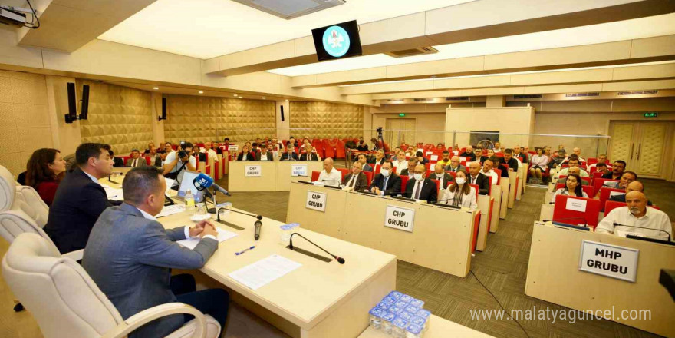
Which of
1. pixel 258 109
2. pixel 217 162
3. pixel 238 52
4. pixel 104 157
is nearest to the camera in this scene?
pixel 104 157

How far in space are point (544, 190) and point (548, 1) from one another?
23.2ft

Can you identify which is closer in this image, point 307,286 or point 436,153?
point 307,286

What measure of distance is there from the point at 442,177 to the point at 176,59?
7005 millimetres

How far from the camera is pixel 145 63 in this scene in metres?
7.09

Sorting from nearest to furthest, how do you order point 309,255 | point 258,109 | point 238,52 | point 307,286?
point 307,286 → point 309,255 → point 238,52 → point 258,109

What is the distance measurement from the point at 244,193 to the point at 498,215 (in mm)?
6119

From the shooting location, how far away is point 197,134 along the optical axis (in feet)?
42.8

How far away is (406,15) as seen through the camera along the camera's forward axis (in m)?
4.57

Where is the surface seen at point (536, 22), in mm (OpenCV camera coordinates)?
(2462, -1807, 3725)

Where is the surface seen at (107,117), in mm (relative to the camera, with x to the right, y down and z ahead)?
(-6663, -1502, 8734)

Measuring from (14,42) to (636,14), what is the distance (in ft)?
31.0

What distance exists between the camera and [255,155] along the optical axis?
917 cm

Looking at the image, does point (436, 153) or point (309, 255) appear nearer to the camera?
point (309, 255)

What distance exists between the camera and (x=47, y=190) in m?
3.45

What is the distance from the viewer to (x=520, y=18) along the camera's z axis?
3.66m

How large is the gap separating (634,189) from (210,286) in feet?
18.0

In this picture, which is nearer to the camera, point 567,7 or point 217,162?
point 567,7

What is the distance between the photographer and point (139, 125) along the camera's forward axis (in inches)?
408

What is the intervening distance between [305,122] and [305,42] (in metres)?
10.3

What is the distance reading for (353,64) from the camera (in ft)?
28.6

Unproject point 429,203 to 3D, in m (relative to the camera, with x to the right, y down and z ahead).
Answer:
(1.22, 0.46, 3.99)

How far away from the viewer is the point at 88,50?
6301 mm
